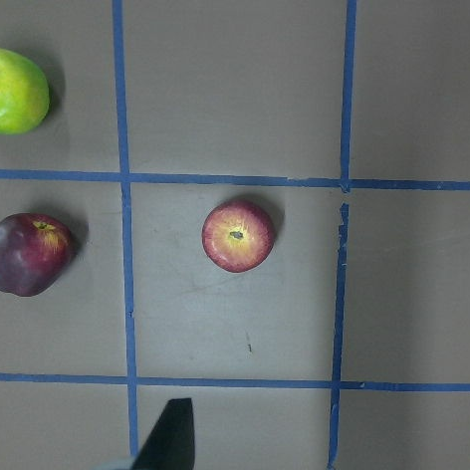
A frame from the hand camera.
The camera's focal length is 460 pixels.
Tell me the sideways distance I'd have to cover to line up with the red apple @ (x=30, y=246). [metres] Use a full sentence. I need to move sideways to line up with the red apple @ (x=30, y=246), and the move is 0.273 metres left.
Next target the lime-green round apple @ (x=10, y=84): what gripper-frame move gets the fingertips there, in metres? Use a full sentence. The fingertips will meet the lime-green round apple @ (x=10, y=84) after a gripper-frame move of 0.280 metres left, 0.172 metres up and 0.287 metres forward.
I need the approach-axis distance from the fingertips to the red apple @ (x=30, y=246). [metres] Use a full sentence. Depth-wise, along the approach, the red apple @ (x=30, y=246) lies in front of the fingers by 0.291 metres.
